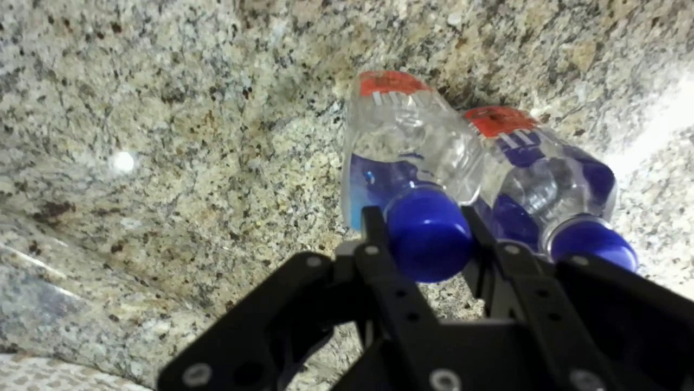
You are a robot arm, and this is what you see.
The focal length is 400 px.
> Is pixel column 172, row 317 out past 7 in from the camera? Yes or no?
Yes
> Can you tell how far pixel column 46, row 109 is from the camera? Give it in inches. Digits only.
13.2
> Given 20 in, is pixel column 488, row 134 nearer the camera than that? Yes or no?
Yes
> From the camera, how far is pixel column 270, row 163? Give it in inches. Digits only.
13.7
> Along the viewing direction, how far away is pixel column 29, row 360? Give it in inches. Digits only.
11.4
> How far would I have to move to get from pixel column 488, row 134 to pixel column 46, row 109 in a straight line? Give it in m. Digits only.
0.355
